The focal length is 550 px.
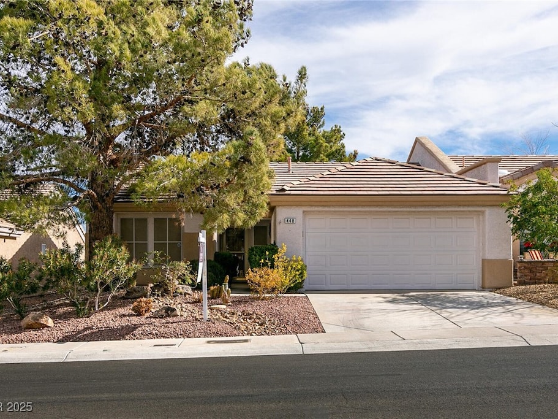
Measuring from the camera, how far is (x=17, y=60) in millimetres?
11423

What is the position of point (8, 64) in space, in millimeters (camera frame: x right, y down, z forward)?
(-5547, -2983, 11475)

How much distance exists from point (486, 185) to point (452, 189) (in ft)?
4.31

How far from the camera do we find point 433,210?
15775 millimetres

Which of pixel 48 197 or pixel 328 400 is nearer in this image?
pixel 328 400

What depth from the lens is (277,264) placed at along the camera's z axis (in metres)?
14.0

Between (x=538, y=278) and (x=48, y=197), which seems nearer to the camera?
(x=48, y=197)

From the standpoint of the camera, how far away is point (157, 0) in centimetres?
1254

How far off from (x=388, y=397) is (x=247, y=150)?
22.3 feet

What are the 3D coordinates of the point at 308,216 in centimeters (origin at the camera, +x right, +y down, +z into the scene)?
(85, 21, 1585)

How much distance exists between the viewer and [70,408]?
6204 mm

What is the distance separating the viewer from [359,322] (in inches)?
442

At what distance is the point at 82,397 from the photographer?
664 cm

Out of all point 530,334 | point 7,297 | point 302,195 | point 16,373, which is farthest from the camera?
point 302,195

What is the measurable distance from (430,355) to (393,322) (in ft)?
8.82

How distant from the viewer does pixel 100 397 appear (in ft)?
21.8

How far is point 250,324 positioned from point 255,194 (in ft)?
10.5

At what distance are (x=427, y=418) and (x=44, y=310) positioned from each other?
9.81m

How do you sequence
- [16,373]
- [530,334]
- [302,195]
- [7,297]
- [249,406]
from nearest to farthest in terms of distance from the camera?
[249,406], [16,373], [530,334], [7,297], [302,195]

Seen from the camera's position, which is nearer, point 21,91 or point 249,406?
point 249,406

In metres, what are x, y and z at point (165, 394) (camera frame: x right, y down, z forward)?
(-1.37, 2.22, 6.68)

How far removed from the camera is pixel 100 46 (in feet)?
36.8

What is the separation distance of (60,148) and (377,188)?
28.2 feet
